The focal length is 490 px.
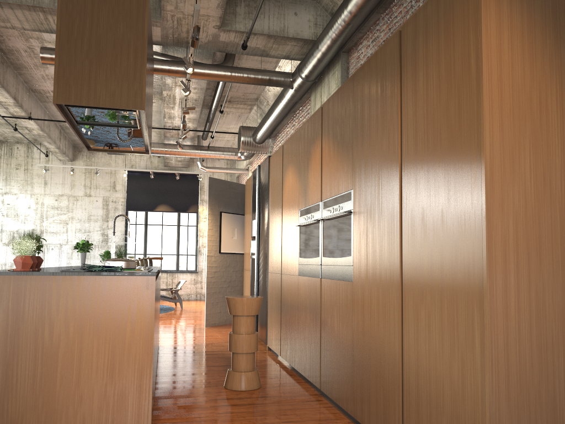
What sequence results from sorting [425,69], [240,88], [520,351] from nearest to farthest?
[520,351] → [425,69] → [240,88]

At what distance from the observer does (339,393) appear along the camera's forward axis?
14.5 ft

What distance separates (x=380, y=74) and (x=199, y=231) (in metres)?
14.2

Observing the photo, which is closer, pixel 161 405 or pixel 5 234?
pixel 161 405

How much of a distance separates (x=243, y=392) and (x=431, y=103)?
11.4 ft

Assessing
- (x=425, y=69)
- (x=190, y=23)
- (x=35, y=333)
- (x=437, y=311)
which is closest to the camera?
(x=437, y=311)

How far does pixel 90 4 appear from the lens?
12.3 ft

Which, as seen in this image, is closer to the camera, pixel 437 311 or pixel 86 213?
pixel 437 311

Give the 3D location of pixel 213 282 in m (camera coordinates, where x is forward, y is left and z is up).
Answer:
(10.27, 1.45, -1.15)

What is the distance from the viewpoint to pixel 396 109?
3.44 m

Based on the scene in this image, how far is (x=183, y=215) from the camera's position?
17437 mm

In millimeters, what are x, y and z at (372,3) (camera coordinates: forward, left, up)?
(5366, -984, 2459)

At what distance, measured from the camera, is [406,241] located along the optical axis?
3.25m

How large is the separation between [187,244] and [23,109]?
7.64 metres

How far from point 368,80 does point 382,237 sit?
131cm

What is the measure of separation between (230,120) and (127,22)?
9.90m

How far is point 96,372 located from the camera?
3526 mm

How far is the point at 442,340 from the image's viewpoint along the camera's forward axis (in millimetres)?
2796

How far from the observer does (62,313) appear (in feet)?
11.5

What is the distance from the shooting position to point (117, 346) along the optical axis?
357cm

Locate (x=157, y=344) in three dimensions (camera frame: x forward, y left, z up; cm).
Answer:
(607, 155, -144)

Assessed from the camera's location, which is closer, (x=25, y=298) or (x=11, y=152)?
(x=25, y=298)

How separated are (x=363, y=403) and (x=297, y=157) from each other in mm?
3196
